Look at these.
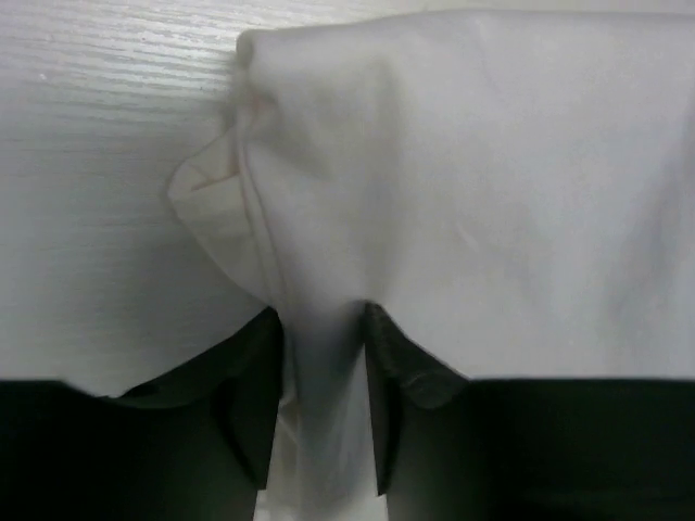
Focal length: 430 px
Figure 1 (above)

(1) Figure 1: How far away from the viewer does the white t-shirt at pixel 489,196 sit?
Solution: Close to 158 mm.
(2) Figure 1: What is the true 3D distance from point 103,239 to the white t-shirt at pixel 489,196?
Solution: approx 131 mm
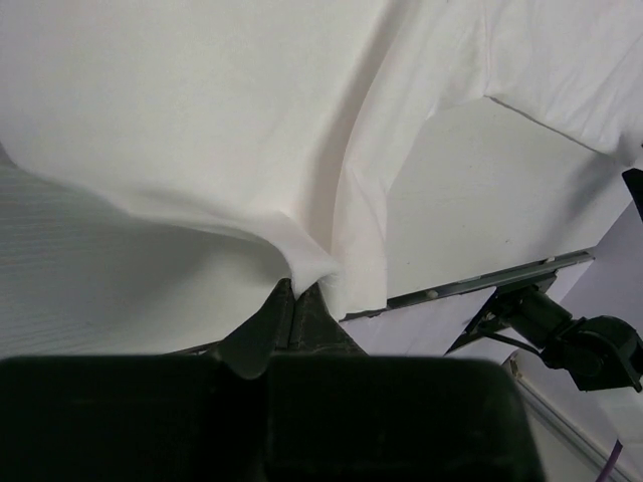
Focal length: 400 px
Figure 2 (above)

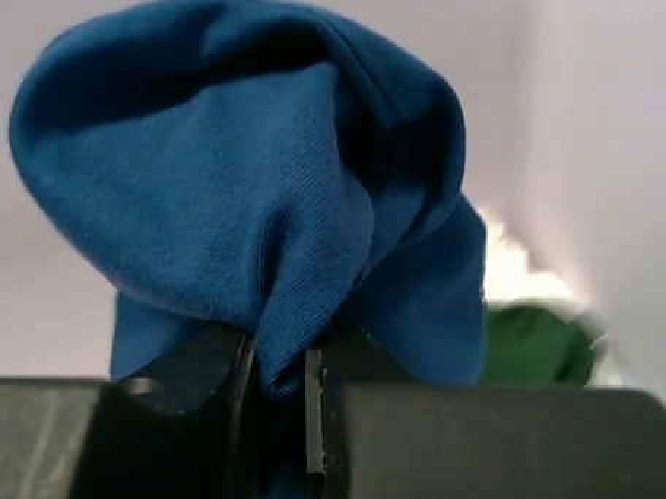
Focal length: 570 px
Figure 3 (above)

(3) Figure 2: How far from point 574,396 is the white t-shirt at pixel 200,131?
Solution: About 859 mm, straight-line.
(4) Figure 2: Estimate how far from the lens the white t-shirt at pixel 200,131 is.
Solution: Its depth is about 143 mm.
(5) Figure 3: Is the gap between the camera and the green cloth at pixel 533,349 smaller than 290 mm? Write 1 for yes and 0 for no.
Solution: 0
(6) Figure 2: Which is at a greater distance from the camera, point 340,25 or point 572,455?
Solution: It would be point 572,455.
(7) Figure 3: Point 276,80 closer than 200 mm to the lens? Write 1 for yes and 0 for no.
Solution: 1
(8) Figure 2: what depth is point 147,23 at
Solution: It's roughly 114 mm from the lens.
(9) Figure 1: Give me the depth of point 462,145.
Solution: Maybe 148 mm.
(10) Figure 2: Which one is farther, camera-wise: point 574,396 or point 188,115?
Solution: My answer is point 574,396.
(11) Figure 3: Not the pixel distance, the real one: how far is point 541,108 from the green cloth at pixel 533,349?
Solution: That's roughly 214 mm.
